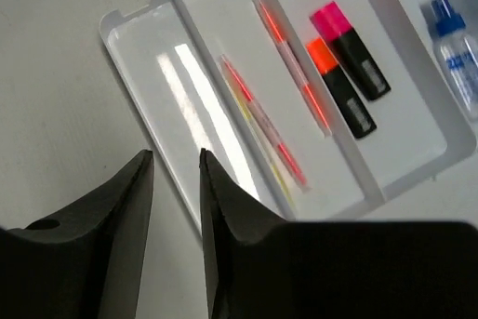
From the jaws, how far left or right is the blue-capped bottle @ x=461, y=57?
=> Maybe 27.0 cm right.
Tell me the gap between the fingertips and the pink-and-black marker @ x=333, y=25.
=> Close to 27.1 cm.
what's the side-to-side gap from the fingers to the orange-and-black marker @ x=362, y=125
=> 16.8 cm right, roughly.
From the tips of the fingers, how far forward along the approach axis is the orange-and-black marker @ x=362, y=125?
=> 13.3 cm or so.
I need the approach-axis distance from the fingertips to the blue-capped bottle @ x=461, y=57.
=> Around 19.0 cm to go.
